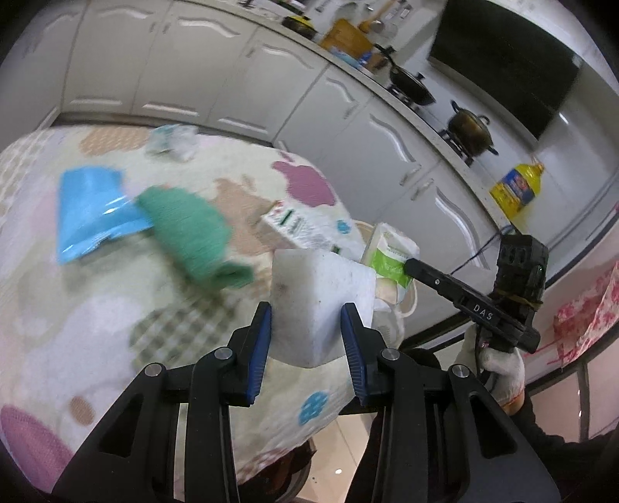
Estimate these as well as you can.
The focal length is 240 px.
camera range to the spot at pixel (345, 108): 98.0 centimetres
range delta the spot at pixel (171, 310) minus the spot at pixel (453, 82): -82.9 centimetres
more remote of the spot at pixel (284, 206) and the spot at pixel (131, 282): the spot at pixel (284, 206)
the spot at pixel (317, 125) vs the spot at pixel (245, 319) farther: the spot at pixel (317, 125)
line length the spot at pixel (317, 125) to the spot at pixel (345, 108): 20.0 centimetres
